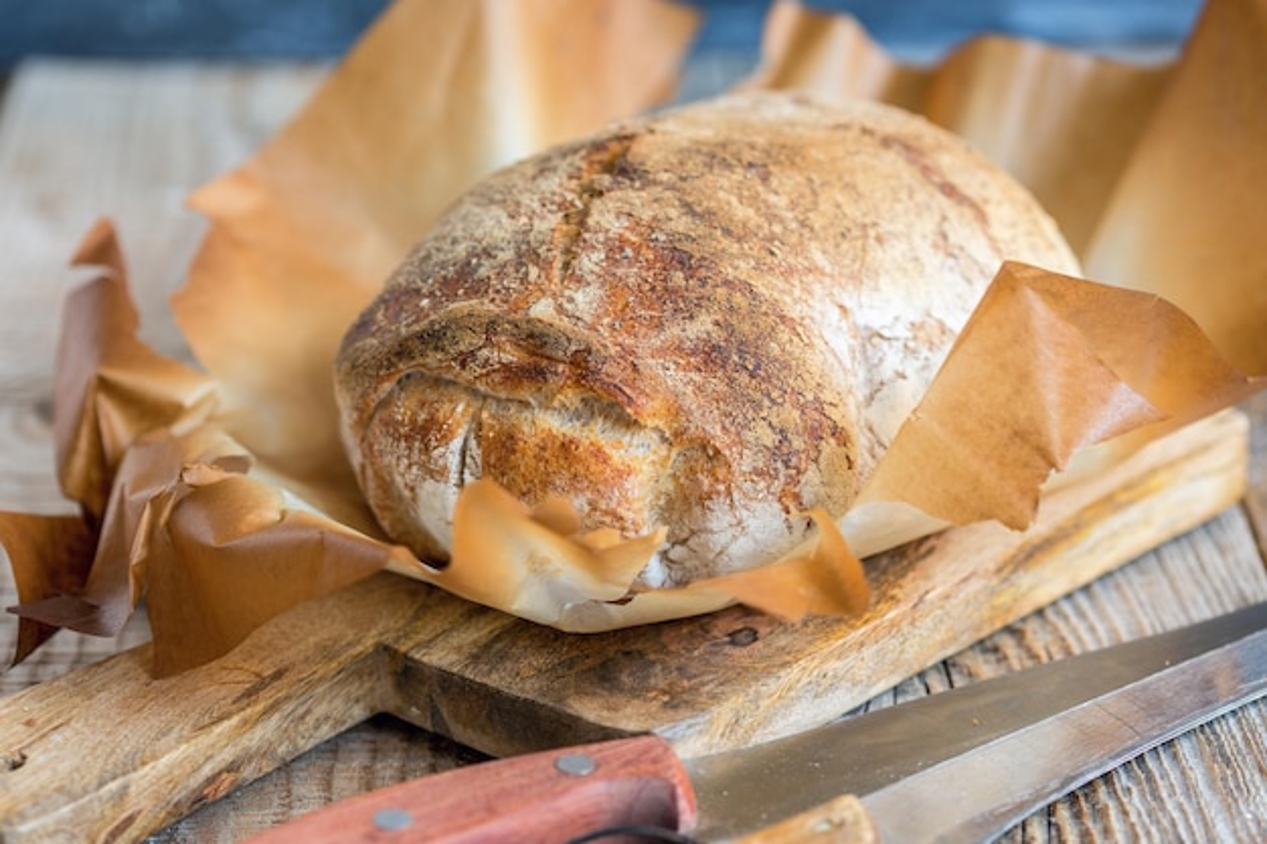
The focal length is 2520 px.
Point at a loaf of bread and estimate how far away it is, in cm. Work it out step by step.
Pixel: (683, 324)
Opposite edges: (349, 440), (1035, 203)
Size in pixels = sqrt((1035 - 349)**2 + (440 - 203)**2) = 726 px
Real size ~ 21.0 cm
Distance from the camera = focal length * real size / size in pixels = 2520 * 21.0 / 726 = 72.9 cm
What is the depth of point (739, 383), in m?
0.704
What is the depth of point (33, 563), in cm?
74.3
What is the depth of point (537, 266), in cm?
72.7
